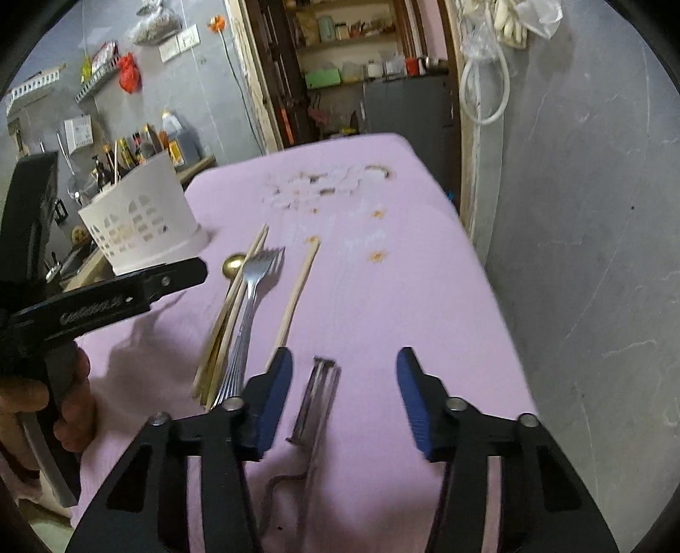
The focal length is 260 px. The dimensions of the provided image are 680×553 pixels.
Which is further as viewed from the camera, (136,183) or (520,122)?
(520,122)

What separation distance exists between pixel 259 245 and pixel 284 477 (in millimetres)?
206

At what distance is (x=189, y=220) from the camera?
0.264 m

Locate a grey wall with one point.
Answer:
(587,213)

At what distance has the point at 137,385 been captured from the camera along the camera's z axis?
14.3cm

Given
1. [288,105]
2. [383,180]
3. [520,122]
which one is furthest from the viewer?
[288,105]

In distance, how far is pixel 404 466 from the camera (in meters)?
0.095

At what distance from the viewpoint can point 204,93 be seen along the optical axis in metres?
0.633

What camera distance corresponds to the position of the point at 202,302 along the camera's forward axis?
0.202 m

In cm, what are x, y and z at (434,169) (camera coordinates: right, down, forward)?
(47.8, -60.4, 118.6)

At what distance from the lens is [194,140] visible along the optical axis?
0.756 m

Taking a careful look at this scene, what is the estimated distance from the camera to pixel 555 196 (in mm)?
495

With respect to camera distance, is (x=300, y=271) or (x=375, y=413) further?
(x=300, y=271)

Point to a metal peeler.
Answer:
(317, 400)

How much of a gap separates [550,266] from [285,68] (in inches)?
65.27

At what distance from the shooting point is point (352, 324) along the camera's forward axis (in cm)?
16.1

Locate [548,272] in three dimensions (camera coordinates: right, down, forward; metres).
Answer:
(0.610, -0.042, 0.591)

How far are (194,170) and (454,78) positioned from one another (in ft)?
3.157

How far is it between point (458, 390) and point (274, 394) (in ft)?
0.296

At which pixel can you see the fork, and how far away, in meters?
(257, 268), 0.199 meters
